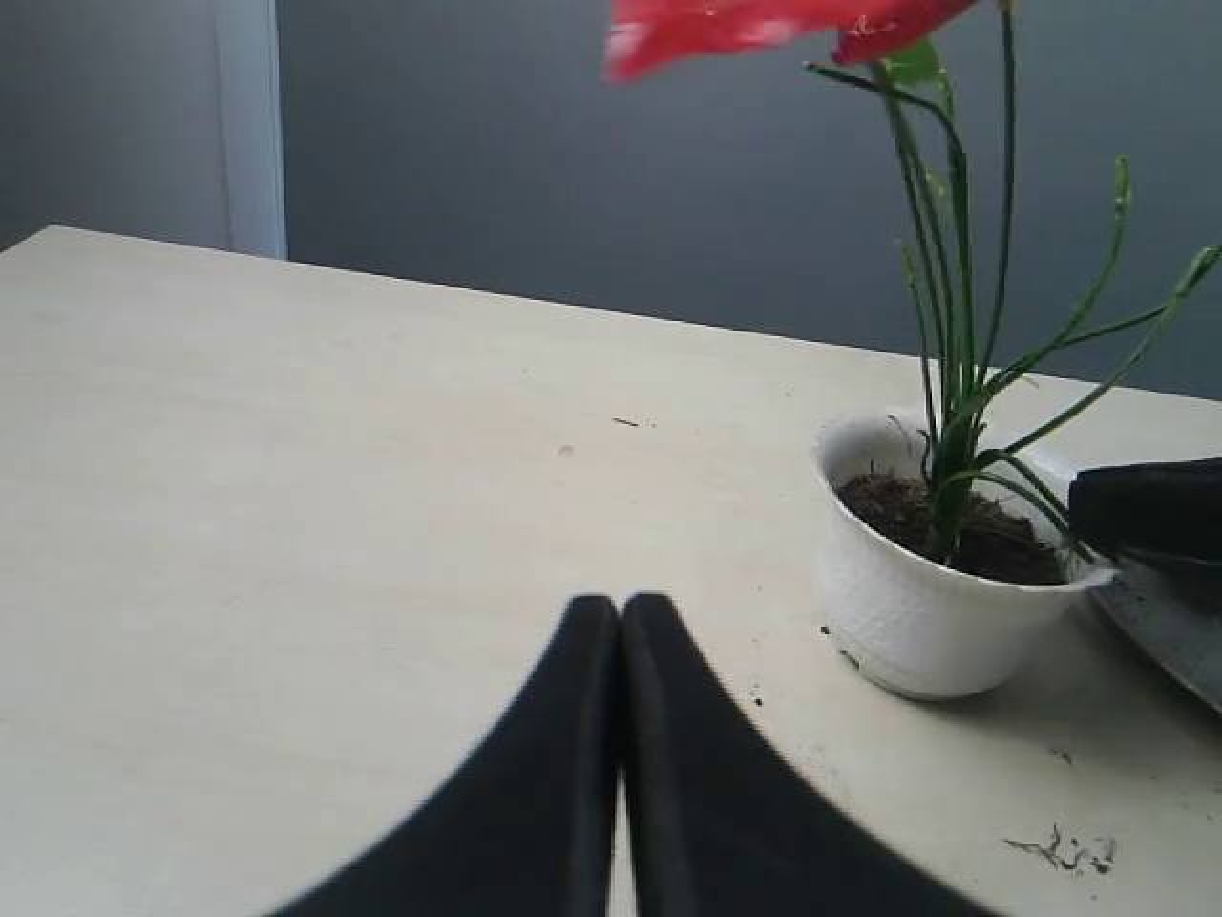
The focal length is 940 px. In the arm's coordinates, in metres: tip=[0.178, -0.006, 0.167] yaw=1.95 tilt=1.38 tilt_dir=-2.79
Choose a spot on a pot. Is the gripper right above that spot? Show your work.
Pot: at (936, 612)
Where the gripper would land: below the image
Offset right in the image ~ 0.156 m
Offset up in the image ~ 0.193 m
Image right, in the arm's axes = (cos(yaw), sin(yaw)) = (cos(1.95), sin(1.95)) = (-0.370, 0.929)
Image up, in the arm's axes = (-sin(yaw), cos(yaw)) = (-0.929, -0.370)
Move = offset right * image right + offset up * image up = 0.156 * (-0.370, 0.929) + 0.193 * (-0.929, -0.370) = (-0.237, 0.074) m
New position = tip + move = (0.178, -0.006) + (-0.237, 0.074) = (-0.059, 0.068) m
Length of the move = sqrt((-0.237)**2 + 0.074**2) = 0.248 m
Lined up (within 0.02 m)? 0.248 >= 0.02, so no
